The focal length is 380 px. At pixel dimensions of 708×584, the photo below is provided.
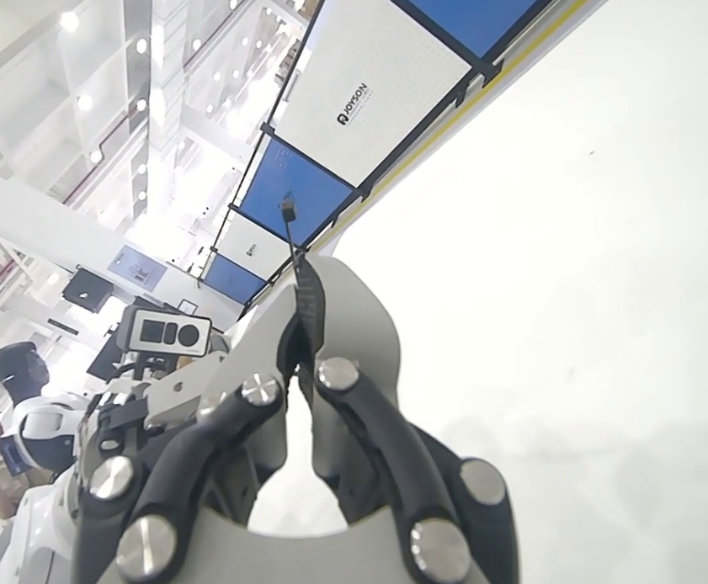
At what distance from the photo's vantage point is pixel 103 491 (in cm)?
6.6

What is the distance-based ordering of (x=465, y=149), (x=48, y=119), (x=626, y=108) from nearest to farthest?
(x=626, y=108)
(x=465, y=149)
(x=48, y=119)

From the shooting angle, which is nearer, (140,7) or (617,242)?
(617,242)

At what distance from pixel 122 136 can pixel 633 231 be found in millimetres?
5703

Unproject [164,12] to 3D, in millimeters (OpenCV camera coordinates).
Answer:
(-2119, -3117, 3921)

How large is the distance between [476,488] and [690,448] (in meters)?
0.140

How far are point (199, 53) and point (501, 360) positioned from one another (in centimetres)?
615.0

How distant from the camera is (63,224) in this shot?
3057 millimetres

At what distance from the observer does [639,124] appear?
268mm

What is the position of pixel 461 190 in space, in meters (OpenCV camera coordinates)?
(0.123, -0.119, 0.444)

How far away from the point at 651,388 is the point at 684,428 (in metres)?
0.021

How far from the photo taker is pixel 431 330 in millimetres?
354

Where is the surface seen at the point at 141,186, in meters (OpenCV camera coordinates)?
(-3.061, -1.518, 5.089)

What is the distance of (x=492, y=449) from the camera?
236 mm

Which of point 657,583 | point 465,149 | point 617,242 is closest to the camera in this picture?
point 657,583

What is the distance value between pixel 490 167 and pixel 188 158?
5.922 m

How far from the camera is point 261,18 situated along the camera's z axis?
5274 millimetres

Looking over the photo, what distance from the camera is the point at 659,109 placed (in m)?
0.260

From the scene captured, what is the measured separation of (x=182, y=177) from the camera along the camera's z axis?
5.354 meters

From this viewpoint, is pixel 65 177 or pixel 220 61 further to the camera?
pixel 220 61

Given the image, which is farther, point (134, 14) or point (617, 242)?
point (134, 14)

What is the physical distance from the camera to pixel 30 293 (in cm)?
402.3

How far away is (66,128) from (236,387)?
503.7 centimetres
